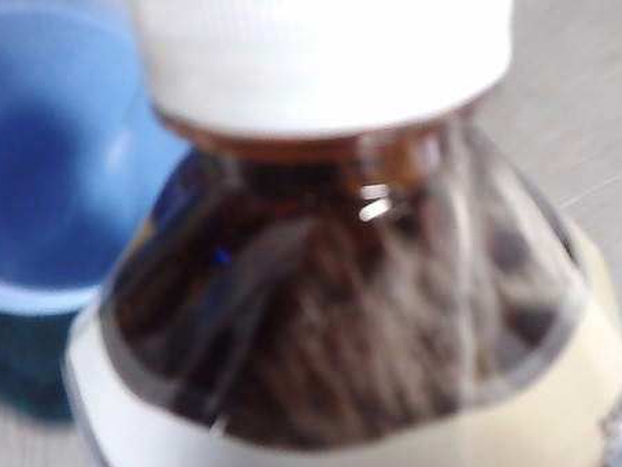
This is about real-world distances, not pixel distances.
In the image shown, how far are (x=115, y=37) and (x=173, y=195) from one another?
0.268 ft

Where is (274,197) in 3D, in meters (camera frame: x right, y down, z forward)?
(-0.004, -0.003, 0.061)

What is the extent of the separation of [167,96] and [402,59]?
3.7cm

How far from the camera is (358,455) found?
4.1cm

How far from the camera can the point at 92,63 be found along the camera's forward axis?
0.635 ft

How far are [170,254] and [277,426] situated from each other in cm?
2.5

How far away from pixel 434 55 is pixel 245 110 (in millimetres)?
29

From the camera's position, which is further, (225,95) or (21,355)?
(21,355)

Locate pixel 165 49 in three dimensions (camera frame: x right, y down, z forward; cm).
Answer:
(-1.9, -2.4, 8.2)

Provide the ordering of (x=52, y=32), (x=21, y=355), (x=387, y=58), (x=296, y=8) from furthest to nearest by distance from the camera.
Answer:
(x=21, y=355) > (x=52, y=32) > (x=387, y=58) > (x=296, y=8)

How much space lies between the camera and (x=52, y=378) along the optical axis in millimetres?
255

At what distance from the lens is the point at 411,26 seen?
2.24 inches

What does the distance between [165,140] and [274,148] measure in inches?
5.32

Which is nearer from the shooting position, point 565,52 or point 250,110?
point 250,110

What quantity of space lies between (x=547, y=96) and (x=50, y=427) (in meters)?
0.317

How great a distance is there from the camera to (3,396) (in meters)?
0.248

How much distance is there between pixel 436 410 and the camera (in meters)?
0.046

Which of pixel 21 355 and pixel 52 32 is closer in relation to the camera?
pixel 52 32

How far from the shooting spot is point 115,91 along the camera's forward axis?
0.201 m

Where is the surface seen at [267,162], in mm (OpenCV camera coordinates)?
(-4, -7, 63)

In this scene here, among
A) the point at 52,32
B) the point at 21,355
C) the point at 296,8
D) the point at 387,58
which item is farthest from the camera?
the point at 21,355

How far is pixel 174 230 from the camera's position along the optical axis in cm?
6.7

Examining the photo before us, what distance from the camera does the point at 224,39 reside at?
2.87 inches
